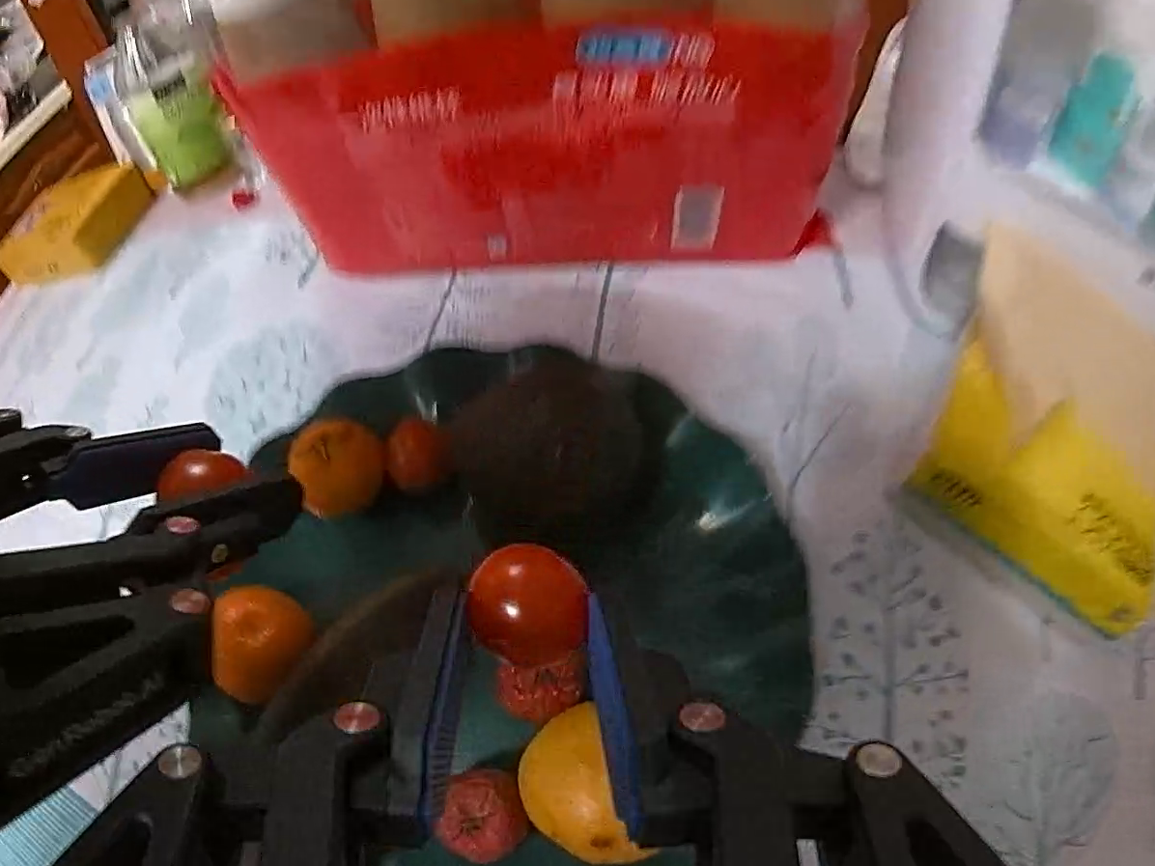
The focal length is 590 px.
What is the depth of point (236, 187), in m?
0.40
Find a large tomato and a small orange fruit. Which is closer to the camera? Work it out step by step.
Large tomato: at (525, 607), depth ≈ 11.8 cm
Small orange fruit: at (338, 460), depth ≈ 22.0 cm
Compare the depths: 11.8 < 22.0
Closer: large tomato
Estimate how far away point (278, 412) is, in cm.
28.3
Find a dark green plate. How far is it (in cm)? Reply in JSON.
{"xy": [703, 569], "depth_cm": 20.6}
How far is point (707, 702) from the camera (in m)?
0.08
